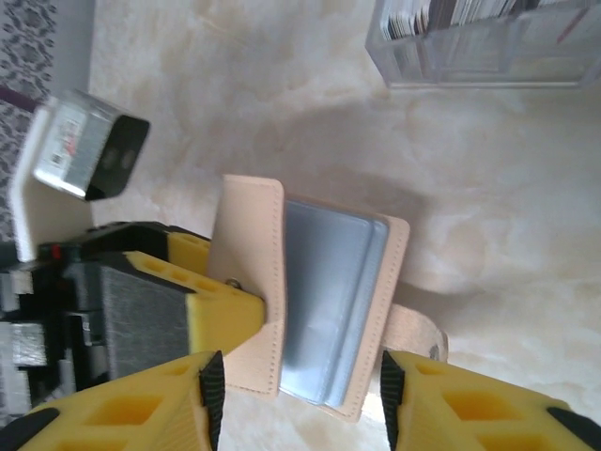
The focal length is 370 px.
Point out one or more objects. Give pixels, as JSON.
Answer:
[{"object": "clear tray", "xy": [488, 61]}]

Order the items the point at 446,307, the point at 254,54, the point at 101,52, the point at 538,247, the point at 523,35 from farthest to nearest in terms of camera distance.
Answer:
the point at 101,52
the point at 254,54
the point at 446,307
the point at 538,247
the point at 523,35

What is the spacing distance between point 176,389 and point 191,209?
11.58 inches

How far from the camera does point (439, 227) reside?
7.18 inches

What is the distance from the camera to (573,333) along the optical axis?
14.3 centimetres

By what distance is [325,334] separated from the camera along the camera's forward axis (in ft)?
0.552

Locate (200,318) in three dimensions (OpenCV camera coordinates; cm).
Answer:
(-3.9, 3.5, 14.4)

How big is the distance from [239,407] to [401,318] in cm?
17.8

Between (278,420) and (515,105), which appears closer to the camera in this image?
(515,105)

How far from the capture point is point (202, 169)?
0.339 meters

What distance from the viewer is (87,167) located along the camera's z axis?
153 mm

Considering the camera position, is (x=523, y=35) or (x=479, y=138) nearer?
(x=523, y=35)

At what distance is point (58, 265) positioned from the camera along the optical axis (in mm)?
155

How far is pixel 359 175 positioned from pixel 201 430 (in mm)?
168

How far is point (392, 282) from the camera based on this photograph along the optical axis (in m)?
0.156

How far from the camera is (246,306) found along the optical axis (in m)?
0.161

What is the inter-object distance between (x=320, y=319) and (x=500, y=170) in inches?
4.13

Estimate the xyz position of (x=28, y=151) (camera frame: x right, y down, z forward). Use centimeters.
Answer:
(-11.3, -3.2, 15.2)
